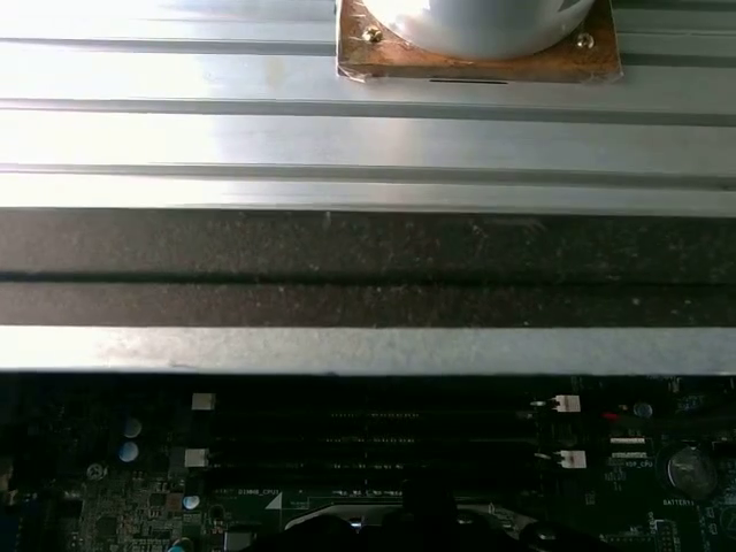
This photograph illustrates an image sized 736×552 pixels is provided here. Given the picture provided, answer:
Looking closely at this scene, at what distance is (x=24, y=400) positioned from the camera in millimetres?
187

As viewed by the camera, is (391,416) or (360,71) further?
(360,71)

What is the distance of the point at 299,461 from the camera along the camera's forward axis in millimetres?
185

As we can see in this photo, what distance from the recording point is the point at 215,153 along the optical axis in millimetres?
245

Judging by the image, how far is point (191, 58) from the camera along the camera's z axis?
0.844ft

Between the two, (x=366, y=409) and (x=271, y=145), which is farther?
(x=271, y=145)

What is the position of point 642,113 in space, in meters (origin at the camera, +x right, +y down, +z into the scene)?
(0.155, -0.095, 0.256)

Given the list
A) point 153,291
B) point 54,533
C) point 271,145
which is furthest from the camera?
point 271,145

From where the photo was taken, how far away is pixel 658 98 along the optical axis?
259 mm

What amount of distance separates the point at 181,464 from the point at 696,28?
14.36 inches

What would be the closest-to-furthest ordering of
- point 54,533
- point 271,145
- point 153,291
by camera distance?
point 153,291
point 54,533
point 271,145

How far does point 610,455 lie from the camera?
190 millimetres

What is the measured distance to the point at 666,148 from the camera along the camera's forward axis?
0.252 metres

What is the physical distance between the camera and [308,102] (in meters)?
0.253

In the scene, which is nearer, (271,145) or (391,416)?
(391,416)

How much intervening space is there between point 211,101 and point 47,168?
0.092 meters

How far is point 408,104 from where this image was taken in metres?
0.254

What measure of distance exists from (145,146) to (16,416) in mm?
143

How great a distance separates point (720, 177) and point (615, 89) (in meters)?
0.075

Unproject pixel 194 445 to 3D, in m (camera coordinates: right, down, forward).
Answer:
(-0.065, 0.062, 0.170)

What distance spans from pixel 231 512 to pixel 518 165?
8.54 inches

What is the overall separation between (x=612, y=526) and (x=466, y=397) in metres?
0.077

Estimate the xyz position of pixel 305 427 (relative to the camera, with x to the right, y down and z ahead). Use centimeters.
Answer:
(-2.6, 6.0, 18.8)
